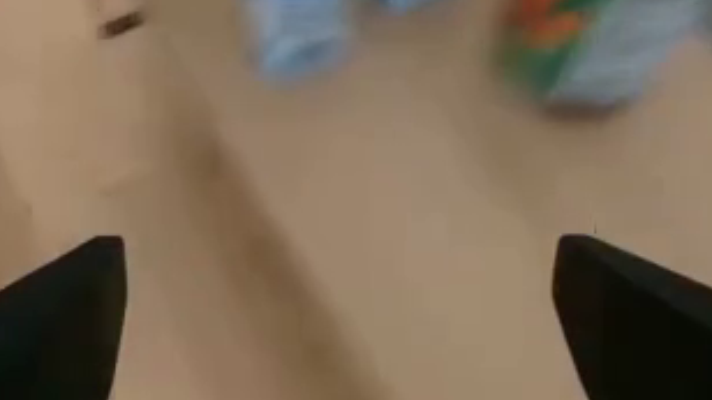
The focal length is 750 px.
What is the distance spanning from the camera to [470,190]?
0.915ft

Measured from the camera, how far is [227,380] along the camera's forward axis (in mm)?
386

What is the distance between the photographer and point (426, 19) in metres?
0.311

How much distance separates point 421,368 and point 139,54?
0.304 metres

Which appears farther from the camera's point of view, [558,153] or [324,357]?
[324,357]

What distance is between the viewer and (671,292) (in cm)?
8.9

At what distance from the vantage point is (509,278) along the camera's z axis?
26.6 cm

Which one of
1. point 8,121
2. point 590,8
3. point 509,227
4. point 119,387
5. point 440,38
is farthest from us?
point 8,121

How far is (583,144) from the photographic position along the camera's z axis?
291 millimetres

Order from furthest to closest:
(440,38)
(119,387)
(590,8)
(119,387), (440,38), (590,8)

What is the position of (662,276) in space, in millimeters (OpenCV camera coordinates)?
(36, 9, 94)

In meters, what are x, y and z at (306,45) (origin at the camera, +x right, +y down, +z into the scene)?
(-0.019, -0.059, 0.280)

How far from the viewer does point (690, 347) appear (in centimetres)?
8.2

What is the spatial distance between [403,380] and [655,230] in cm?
10.6

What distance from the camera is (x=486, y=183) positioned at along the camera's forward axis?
0.280 metres

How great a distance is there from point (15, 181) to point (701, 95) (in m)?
0.352

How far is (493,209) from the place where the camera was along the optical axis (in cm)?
27.7

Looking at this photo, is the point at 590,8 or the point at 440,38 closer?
the point at 590,8

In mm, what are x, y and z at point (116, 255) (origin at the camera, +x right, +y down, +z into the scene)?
(-32, 7, 99)

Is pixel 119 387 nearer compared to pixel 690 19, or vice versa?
pixel 690 19

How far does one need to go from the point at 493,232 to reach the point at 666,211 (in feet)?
0.209

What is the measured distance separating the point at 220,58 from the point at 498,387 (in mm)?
158

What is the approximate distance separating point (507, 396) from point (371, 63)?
13.3cm
